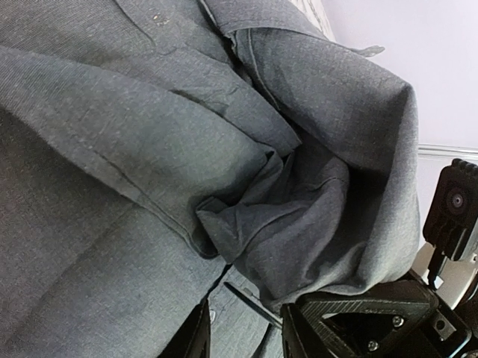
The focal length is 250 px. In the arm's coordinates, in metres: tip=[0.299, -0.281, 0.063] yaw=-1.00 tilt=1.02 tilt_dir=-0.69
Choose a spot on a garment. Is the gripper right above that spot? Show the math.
Garment: at (166, 123)
Where the gripper would land: (161, 277)
Gap right in the picture ≈ 0.003 m
Gap up in the picture ≈ 0.077 m
Picture right, in the arm's axes = (cos(yaw), sin(yaw)) = (cos(-1.00), sin(-1.00)) = (0.540, -0.841)
Picture up, in the arm's axes = (-sin(yaw), cos(yaw)) = (0.841, 0.540)
Move = gap right × picture right + gap up × picture up = 0.003 × (0.540, -0.841) + 0.077 × (0.841, 0.540) = (0.066, 0.039) m
Goal = tip + move = (0.299, -0.281) + (0.066, 0.039) = (0.365, -0.242) m
Length of the move = √(0.066² + 0.039²) = 0.077 m
Lined up (within 0.02 m)? 0.077 ≥ 0.02, so no
